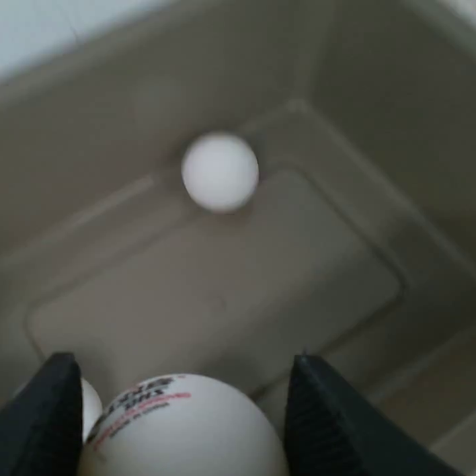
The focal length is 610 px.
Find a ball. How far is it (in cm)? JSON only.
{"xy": [219, 163], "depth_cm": 31.2}
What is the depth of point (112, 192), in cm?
34.0
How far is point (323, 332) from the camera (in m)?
0.305
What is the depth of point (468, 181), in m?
0.292
